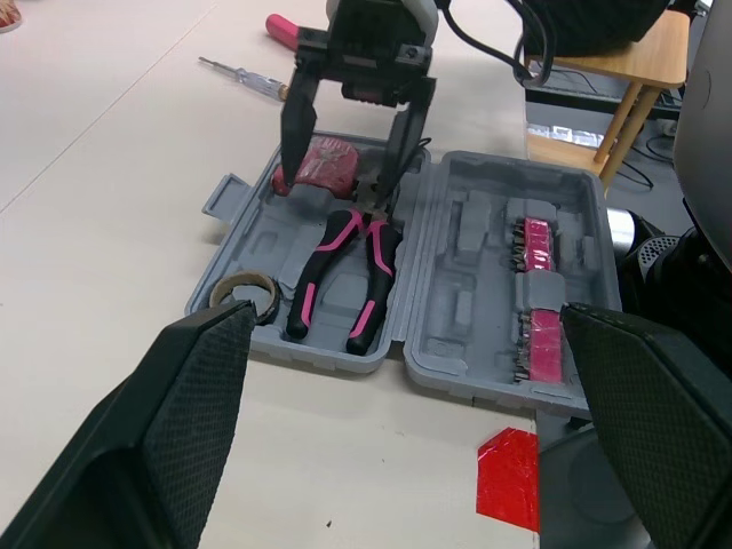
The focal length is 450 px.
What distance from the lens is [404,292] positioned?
0.267 m

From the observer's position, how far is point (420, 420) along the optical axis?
0.222 m

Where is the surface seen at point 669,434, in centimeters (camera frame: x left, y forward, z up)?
(-4.4, 6.6, -2.4)

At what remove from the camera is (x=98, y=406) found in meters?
0.061

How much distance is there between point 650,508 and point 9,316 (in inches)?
12.44

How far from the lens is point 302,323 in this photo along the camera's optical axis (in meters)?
0.246

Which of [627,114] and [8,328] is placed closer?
[8,328]

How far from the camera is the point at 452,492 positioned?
0.202 meters

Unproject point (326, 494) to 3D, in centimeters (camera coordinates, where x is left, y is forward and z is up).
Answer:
(1.9, 20.1, -9.9)

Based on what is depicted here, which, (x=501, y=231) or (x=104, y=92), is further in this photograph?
(x=104, y=92)

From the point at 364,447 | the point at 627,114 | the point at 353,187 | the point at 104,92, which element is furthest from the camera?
the point at 627,114

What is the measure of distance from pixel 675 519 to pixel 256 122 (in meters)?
0.403

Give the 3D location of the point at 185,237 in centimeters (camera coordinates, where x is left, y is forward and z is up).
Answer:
(12.3, 30.2, 2.4)

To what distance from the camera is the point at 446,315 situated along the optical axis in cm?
25.9

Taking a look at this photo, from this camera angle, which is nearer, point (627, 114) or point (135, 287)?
point (135, 287)

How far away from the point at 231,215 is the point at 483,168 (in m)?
0.187

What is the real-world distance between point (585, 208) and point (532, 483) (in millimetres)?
200

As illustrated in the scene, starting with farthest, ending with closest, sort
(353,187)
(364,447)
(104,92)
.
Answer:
(104,92) → (353,187) → (364,447)

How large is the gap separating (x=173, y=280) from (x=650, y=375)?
0.865 feet

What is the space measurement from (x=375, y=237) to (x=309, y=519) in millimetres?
165

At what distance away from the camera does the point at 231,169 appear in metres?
0.356

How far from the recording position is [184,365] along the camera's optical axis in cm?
6.7

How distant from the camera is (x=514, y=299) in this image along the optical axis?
272 mm
